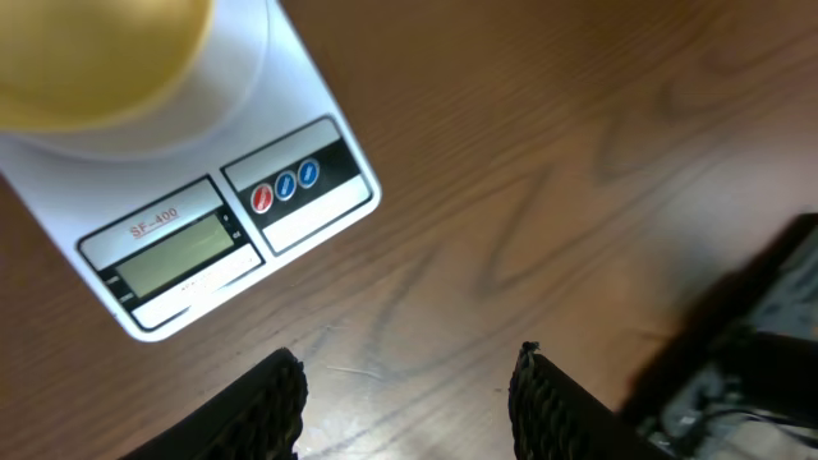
Prompt: To slide the display at (202,240) to the horizontal centre of the photo, which way should it move, right or left?
Response: Right.

Prompt: Is more or less of the display at (202,240) found on the photo's left half than on its right half?
Response: More.

